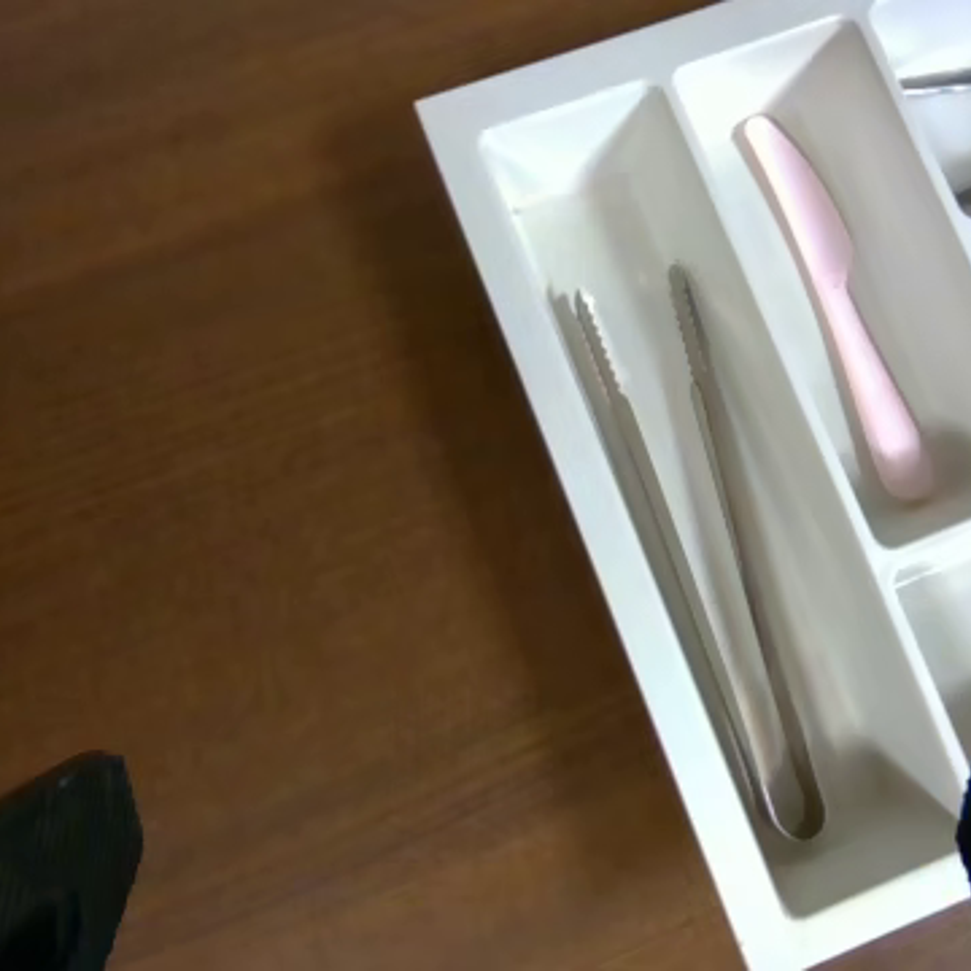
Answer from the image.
To get my fingers lined up with the pink knife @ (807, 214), which way and how far do I move sideways (mm)?

right: 107

How much further along its pointing direction must the tool tip go to reach the level of the pink knife (mm)? Leave out the unit.

314

Quick one: in the hand's frame, is the pink knife up or down from the tool line, and how far (mm)?

up: 13

